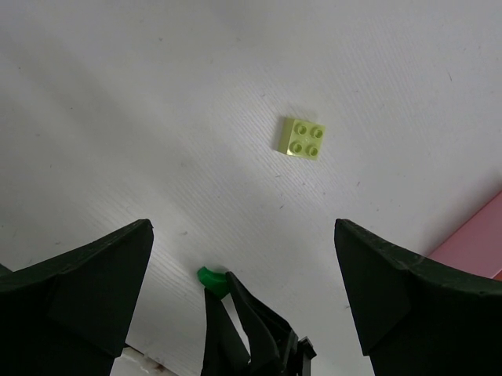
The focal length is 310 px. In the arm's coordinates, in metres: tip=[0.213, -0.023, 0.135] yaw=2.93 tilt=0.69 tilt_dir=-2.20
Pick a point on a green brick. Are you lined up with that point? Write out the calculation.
Green brick: at (302, 136)
Going straight down, the gripper lands at: (199, 174)
Error right in the image ~ 0.087 m
Error up in the image ~ 0.031 m
Image right, in the arm's axes = (cos(yaw), sin(yaw)) = (cos(2.93), sin(2.93)) = (-0.978, 0.210)
Image up, in the arm's axes = (-sin(yaw), cos(yaw)) = (-0.210, -0.978)
Move = error right * image right + error up * image up = 0.087 * (-0.978, 0.210) + 0.031 * (-0.210, -0.978) = (-0.092, -0.012) m
Target = tip + move = (0.213, -0.023) + (-0.092, -0.012) = (0.121, -0.035) m
Distance to move = sqrt((-0.092)**2 + (-0.012)**2) = 0.093 m
Lined up (within 0.02 m)? 0.093 >= 0.02, so no
